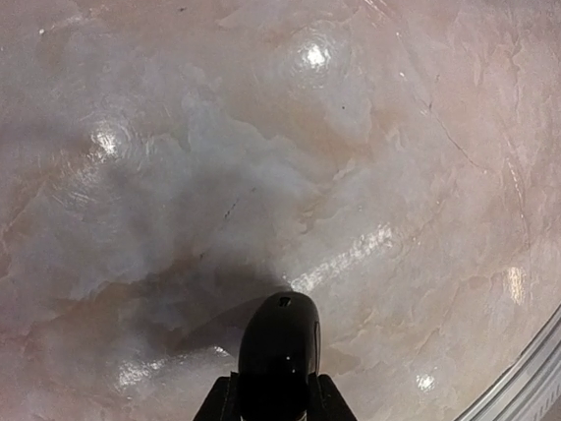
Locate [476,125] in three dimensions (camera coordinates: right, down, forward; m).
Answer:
(0.111, -0.048, 0.172)

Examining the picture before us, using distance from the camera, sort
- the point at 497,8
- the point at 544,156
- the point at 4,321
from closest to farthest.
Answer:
the point at 4,321 → the point at 497,8 → the point at 544,156

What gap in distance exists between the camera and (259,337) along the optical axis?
3.98 inches

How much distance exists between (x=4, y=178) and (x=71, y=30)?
0.199ft

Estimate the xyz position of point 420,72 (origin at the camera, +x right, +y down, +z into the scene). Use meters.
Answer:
(0.070, -0.069, 0.156)

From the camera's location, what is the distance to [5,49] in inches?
3.68

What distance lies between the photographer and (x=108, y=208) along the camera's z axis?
0.113 meters

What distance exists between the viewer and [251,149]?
0.425 feet

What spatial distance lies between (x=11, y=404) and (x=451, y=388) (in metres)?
0.239

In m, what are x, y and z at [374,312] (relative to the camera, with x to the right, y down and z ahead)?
(0.044, 0.047, 0.154)

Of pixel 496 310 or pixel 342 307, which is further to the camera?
pixel 496 310

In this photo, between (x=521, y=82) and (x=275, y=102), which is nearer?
(x=275, y=102)

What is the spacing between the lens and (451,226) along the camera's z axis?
0.168 m

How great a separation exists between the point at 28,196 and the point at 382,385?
18.3cm

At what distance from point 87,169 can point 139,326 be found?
61 millimetres

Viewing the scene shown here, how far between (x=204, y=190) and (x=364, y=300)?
0.086 m

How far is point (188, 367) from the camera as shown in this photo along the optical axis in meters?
0.126

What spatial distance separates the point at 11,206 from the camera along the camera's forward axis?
100 millimetres

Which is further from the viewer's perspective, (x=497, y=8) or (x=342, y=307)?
(x=497, y=8)

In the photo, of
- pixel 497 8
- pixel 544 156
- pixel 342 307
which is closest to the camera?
pixel 342 307

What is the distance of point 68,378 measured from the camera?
0.359ft

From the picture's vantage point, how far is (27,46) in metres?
0.097

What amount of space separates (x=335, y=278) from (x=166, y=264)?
0.070 meters
